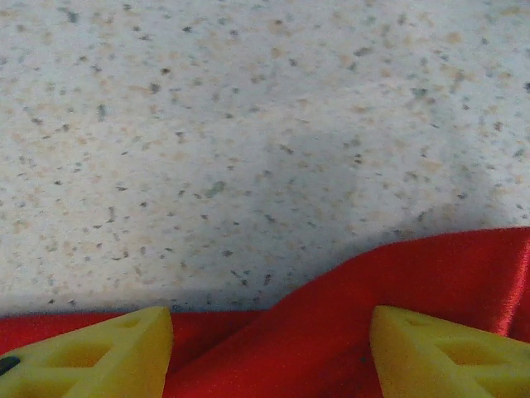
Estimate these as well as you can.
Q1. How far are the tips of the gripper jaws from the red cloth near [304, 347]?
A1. 1.3 cm.

